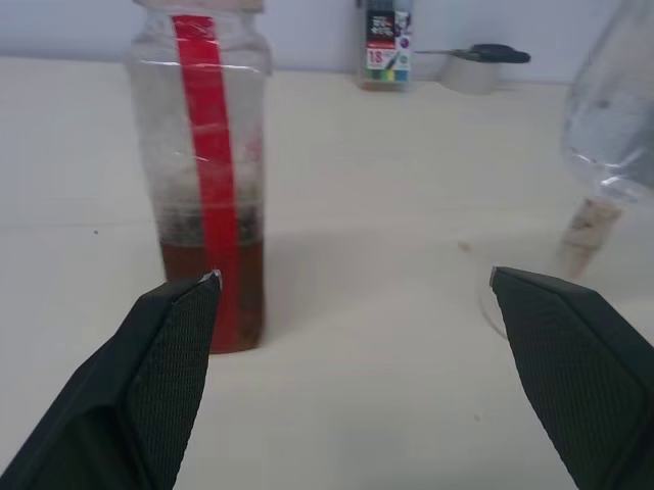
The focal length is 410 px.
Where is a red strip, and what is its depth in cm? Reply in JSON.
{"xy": [198, 48], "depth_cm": 12.4}
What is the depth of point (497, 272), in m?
0.102
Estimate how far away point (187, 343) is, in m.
0.080
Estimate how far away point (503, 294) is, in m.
0.098
